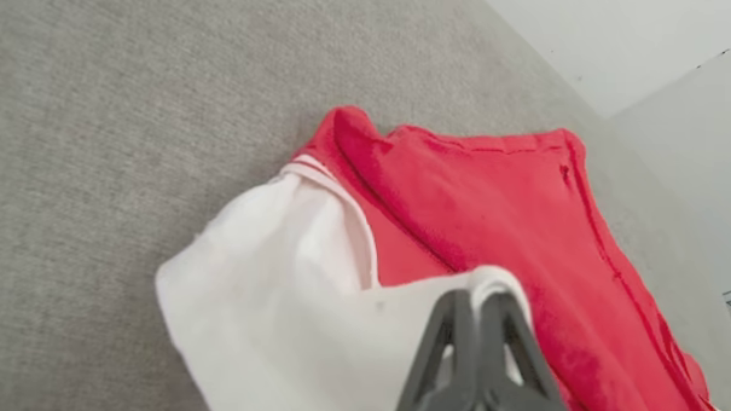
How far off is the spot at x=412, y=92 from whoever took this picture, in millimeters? 291 millimeters
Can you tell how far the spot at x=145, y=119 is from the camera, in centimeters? 18.9 centimeters
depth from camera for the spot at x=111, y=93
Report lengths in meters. 0.186 meters
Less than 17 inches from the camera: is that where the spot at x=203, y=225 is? yes
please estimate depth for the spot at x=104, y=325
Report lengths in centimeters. 16.2 centimeters
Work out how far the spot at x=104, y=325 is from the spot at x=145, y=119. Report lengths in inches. 2.4 inches
